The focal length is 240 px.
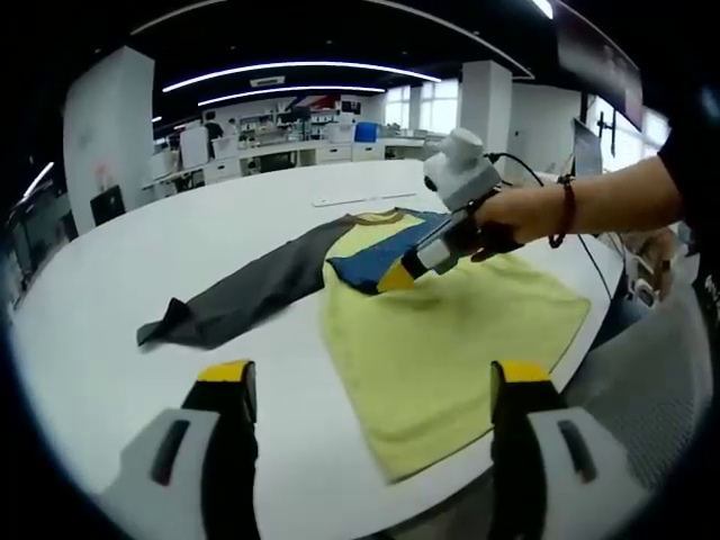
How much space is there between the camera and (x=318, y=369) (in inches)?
7.92

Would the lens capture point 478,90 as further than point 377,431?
Yes

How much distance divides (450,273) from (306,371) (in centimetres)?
23.5

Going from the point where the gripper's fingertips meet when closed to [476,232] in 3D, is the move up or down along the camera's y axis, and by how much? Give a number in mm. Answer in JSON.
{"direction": "up", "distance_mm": 82}

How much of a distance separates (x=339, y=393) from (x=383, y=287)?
134 mm

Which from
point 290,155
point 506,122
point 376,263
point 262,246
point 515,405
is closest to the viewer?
point 515,405

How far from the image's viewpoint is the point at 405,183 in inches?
30.39

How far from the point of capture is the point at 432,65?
4.059 meters

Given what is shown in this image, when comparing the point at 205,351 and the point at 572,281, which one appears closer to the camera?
the point at 205,351

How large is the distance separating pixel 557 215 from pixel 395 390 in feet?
0.750

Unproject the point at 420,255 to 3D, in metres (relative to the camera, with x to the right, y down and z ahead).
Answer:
(0.052, -0.008, 0.245)

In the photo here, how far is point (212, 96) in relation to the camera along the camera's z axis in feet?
13.263

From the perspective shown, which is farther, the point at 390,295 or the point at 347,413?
the point at 390,295

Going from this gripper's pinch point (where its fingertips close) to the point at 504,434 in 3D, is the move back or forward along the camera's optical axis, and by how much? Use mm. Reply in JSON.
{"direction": "back", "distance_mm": 66}

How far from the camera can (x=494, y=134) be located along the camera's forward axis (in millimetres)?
3596

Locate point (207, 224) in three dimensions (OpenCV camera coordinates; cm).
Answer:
(-41.1, -9.9, 48.8)

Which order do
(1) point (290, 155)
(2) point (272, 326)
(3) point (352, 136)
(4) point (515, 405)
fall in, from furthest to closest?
(1) point (290, 155) → (3) point (352, 136) → (2) point (272, 326) → (4) point (515, 405)

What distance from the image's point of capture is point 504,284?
0.312 meters

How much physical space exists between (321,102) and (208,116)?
3548 millimetres

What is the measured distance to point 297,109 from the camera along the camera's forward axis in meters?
4.995

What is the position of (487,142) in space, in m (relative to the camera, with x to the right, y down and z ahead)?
(2.192, -2.279, 3.636)

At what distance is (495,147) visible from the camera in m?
3.752

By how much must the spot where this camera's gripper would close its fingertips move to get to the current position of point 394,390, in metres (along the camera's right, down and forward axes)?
(0.023, 0.059, 0.059)

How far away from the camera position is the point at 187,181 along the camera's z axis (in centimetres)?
326.3

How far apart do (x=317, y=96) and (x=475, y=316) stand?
745.8cm

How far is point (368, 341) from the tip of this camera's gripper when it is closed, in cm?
11.0

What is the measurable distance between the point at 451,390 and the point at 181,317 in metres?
0.313
